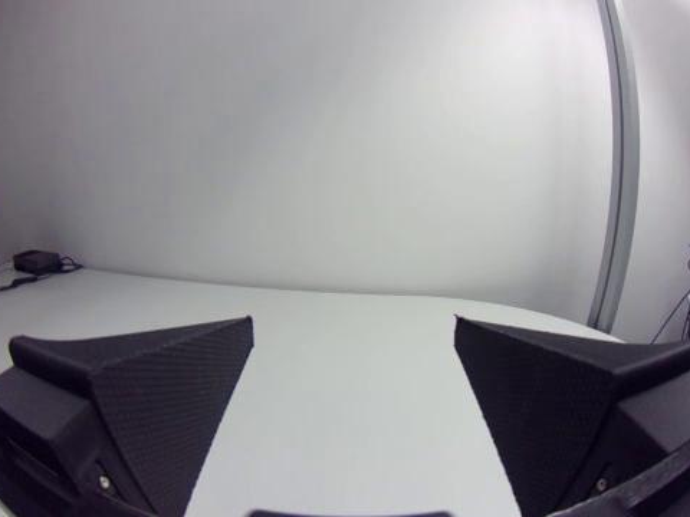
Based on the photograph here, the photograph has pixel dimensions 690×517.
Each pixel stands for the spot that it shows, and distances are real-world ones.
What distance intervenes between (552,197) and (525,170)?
0.112 m

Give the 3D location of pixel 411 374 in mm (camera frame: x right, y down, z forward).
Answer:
(101, 179, 475)

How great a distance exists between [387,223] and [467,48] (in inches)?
19.74

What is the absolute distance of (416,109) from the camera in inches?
27.97

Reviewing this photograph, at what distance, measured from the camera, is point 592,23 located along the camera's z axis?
1.840 ft

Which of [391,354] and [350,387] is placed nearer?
[350,387]

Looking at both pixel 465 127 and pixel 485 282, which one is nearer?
pixel 465 127

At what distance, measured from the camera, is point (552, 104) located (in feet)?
2.176

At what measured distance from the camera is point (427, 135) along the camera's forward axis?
725mm

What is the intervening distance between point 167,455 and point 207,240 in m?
0.847

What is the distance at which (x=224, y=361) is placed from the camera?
94 millimetres

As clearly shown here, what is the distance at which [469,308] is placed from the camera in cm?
72.0

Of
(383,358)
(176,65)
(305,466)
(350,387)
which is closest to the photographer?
(305,466)

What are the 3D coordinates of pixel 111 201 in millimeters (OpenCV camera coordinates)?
(-740, -167, 829)

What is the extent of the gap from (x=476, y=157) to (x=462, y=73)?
0.707 feet

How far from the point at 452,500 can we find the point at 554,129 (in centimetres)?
84.9

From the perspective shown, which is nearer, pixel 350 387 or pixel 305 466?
pixel 305 466

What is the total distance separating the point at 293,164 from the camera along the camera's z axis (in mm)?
767

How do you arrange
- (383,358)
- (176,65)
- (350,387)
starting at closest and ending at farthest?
(350,387) → (383,358) → (176,65)

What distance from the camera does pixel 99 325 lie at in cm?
53.9

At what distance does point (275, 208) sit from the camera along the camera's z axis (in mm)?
800

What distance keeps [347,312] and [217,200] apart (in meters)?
0.442

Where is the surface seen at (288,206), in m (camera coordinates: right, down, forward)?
(-0.141, -0.129, 0.796)
